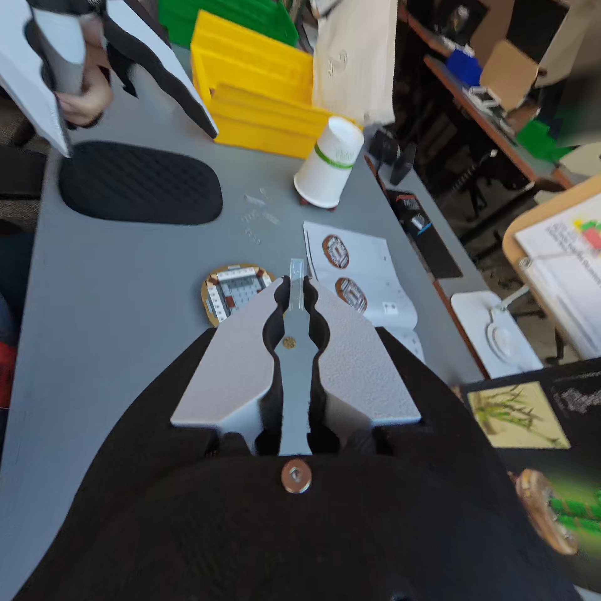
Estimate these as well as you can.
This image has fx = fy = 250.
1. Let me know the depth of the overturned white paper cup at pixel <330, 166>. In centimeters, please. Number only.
39
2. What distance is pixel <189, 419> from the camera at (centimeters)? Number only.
6
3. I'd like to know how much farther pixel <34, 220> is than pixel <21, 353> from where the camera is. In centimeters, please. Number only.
67
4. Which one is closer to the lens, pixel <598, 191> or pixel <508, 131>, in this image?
pixel <598, 191>
